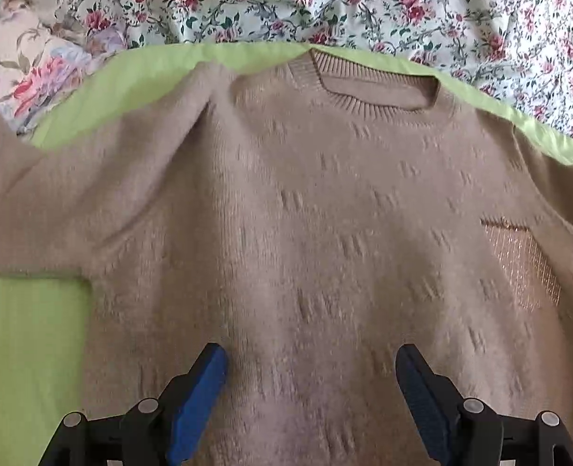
Is the point at <307, 458> further away from the camera than the point at <189, 48>? Return a boolean. false
What depth would a depth sensor at the camera report for the point at <359, 409>? (Unit: inches) Round it. ~5 inches
Where in the image do you see the beige knitted sweater, and how far from the camera (in inches)? <316, 237>, 7 inches
